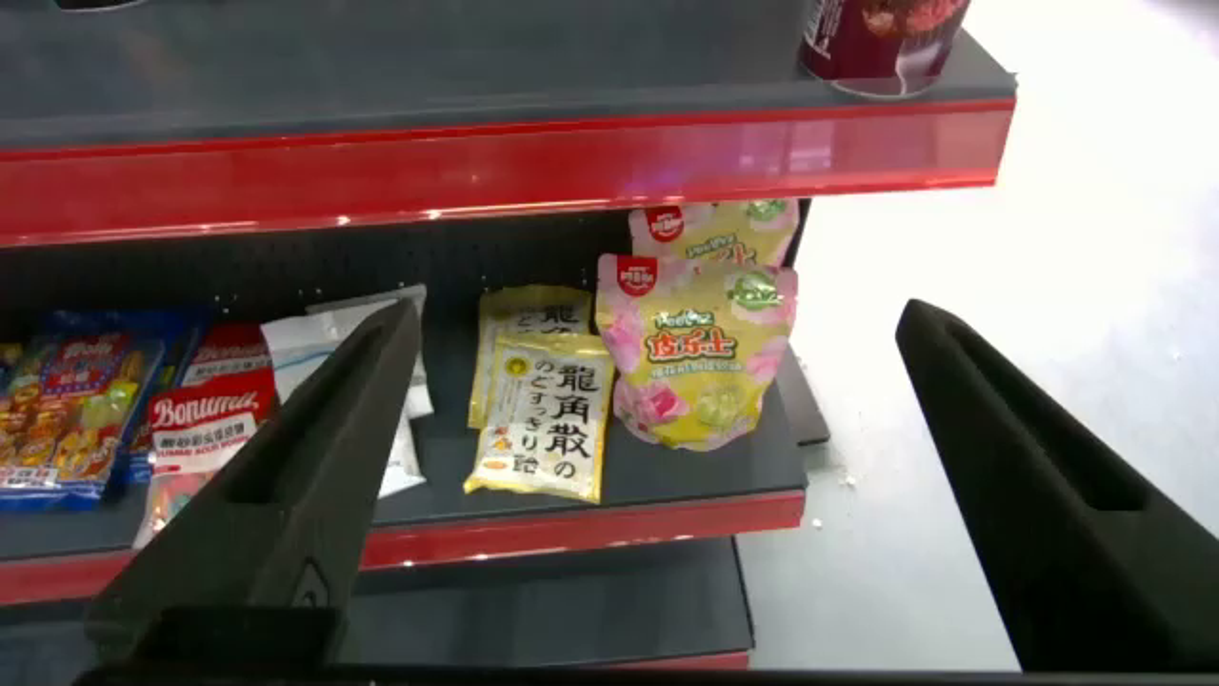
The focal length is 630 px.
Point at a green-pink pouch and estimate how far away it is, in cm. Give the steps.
Position in the image: (703, 326)
Endpoints: (609, 351), (786, 356)
Size in pixels = √((786 - 609)² + (356 - 351)²) = 177 px
Physical size ≈ 15.6 cm
Distance = focal length × physical size / size in pixels = 630 × 15.6 / 177 = 55.5 cm
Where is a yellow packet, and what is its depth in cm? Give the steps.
Position in the image: (549, 389)
Endpoints: (489, 409), (604, 422)
Size in pixels = √((604 - 489)² + (422 - 409)²) = 116 px
Physical size ≈ 11.7 cm
Distance = focal length × physical size / size in pixels = 630 × 11.7 / 116 = 63.5 cm
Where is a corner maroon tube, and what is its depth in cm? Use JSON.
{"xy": [880, 39], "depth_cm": 25.7}
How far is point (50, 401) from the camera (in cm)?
64.1
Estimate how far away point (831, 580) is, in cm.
102.8
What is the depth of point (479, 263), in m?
0.734
